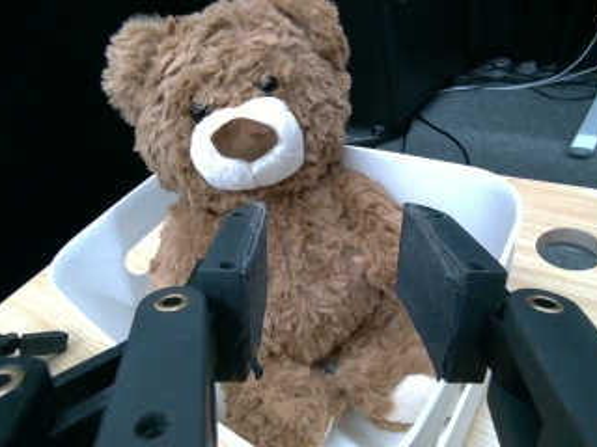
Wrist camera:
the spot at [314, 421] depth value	216 mm.
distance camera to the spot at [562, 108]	1504 mm.
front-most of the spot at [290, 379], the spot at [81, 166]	The spot at [290, 379].
